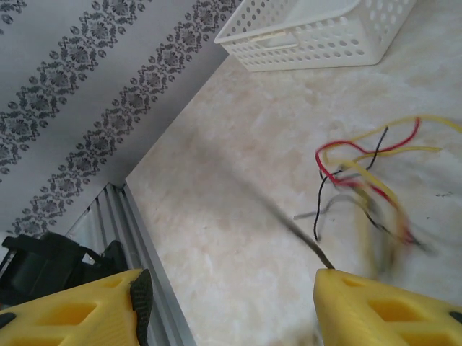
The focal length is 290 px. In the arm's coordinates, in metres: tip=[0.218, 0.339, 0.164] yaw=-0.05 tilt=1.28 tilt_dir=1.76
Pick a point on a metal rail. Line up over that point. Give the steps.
Metal rail: at (144, 238)
Spot straight below the gripper: below the image
Error right in the image ≈ -0.291 m
Error up in the image ≈ 0.192 m
Image right, in the arm's axes = (cos(yaw), sin(yaw)) = (cos(-0.05), sin(-0.05)) = (0.999, -0.050)
Image up, in the arm's axes = (-sin(yaw), cos(yaw)) = (0.050, 0.999)
Move = error right × image right + error up × image up = -0.291 × (0.999, -0.050) + 0.192 × (0.050, 0.999) = (-0.281, 0.206) m
Goal = tip + move = (0.218, 0.339) + (-0.281, 0.206) = (-0.063, 0.545) m
Length of the move = √((-0.281)² + 0.206²) = 0.348 m
Lined up already (within 0.02 m)? 0.348 ≥ 0.02, so no
